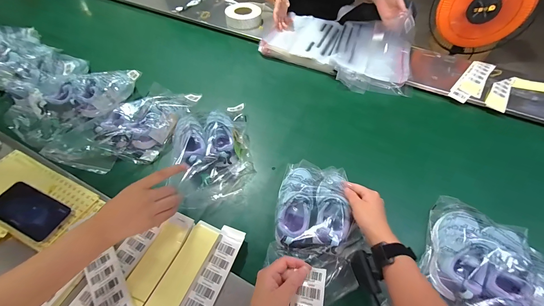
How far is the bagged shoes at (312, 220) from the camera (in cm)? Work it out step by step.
Edges: (316, 165), (316, 266)
Actual size: about 21.2 cm
Apparent size = 266 - 165 = 101 px
Focal length: about 230 px
Depth = focal length * actual size / apparent size = 230 * 21.2 / 101 = 48.3 cm
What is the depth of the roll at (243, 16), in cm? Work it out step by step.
Edges: (225, 15), (261, 15)
Actual size: about 15.7 cm
Apparent size = 261 - 225 = 36 px
Depth = focal length * actual size / apparent size = 230 * 15.7 / 36 = 100.3 cm
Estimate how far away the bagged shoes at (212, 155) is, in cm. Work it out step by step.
Edges: (210, 110), (210, 205)
Actual size: about 24.1 cm
Apparent size = 205 - 110 = 95 px
Depth = focal length * actual size / apparent size = 230 * 24.1 / 95 = 58.3 cm
